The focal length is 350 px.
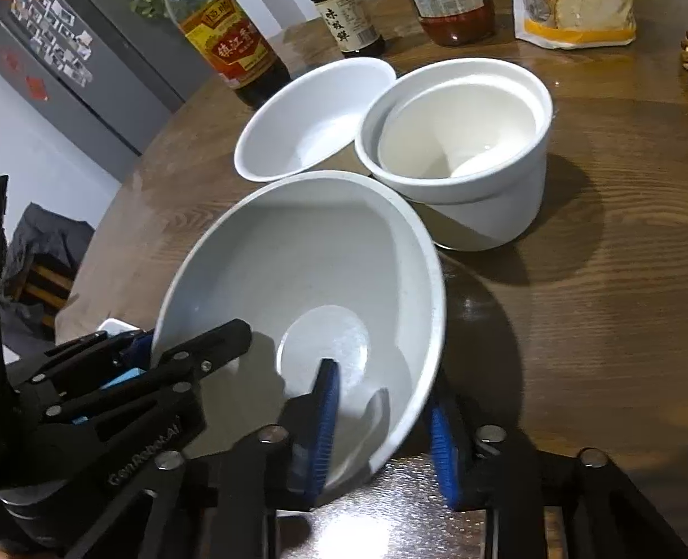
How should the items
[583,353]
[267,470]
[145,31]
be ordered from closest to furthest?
[267,470]
[583,353]
[145,31]

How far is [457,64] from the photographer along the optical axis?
0.453 feet

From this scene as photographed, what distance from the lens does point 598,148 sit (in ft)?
0.490

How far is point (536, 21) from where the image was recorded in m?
0.183

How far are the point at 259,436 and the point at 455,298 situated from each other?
0.111 m

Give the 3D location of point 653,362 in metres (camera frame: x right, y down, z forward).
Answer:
(0.127, 0.035, 0.098)

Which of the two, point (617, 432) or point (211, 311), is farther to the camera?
point (211, 311)

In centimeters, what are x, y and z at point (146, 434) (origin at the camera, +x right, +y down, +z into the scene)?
(-6.1, 4.6, 8.6)

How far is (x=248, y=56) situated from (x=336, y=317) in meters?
0.289

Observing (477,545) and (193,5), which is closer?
(477,545)

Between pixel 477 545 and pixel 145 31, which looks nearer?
pixel 477 545

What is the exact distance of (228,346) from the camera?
6.15 inches

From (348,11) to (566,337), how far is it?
0.310 metres

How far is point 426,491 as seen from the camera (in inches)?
4.86

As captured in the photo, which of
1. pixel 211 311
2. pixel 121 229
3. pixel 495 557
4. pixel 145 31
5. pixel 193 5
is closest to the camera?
pixel 495 557

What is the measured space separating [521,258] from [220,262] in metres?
0.151

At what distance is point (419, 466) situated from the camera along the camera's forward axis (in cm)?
13.0

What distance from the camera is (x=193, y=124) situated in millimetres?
450

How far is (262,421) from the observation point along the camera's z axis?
15.9 centimetres

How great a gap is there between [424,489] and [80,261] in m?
1.115

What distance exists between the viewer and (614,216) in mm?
131

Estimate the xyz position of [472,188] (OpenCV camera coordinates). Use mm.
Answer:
(43, -31, 108)

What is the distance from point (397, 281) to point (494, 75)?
10.8 cm
